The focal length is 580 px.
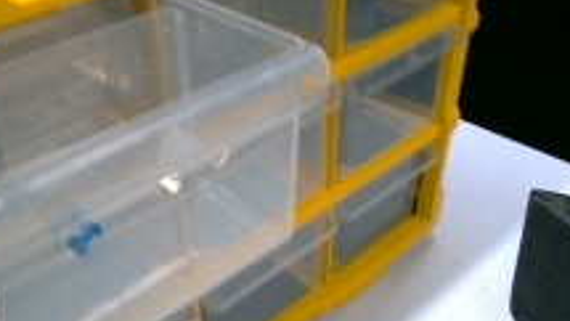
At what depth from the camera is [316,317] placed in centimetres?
45.3

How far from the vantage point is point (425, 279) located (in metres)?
0.494

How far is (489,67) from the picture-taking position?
1287 millimetres

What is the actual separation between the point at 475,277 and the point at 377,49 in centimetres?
23.0

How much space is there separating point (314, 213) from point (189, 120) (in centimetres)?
25.0

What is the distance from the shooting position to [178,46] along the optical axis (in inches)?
8.82

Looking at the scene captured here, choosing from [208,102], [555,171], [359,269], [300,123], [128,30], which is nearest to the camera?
[208,102]

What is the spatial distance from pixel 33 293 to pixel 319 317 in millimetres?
329

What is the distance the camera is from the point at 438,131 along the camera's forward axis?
0.471 metres

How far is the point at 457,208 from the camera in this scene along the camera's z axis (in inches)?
22.35

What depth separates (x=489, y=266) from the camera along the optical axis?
0.507 metres

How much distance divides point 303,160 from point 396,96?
8.9 cm

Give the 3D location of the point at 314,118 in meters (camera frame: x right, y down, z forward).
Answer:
(0.015, -0.024, 0.341)

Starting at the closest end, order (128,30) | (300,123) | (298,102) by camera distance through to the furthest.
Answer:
(298,102), (128,30), (300,123)

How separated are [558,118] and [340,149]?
3.169 ft

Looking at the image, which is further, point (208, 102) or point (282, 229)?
point (282, 229)

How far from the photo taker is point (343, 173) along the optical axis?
15.88 inches

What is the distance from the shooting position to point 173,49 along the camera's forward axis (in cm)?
22.3

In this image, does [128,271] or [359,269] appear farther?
[359,269]

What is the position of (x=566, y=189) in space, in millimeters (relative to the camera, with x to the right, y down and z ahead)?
(260, 28, 590)

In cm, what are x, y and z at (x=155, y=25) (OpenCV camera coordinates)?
(-4.9, -5.1, 21.4)

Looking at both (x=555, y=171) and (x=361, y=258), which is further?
(x=555, y=171)

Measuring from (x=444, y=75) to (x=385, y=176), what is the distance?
8.6cm
